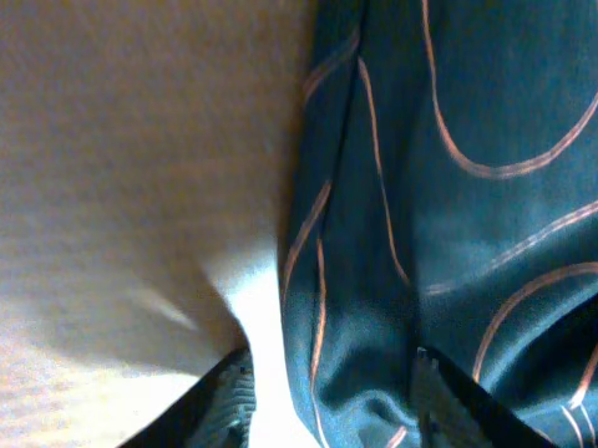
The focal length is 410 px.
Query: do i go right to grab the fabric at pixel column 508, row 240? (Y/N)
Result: Y
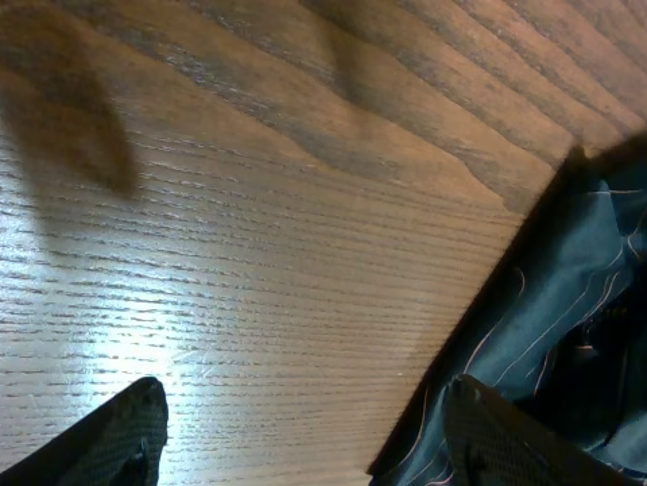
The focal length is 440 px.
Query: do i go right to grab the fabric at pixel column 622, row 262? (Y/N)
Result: Y
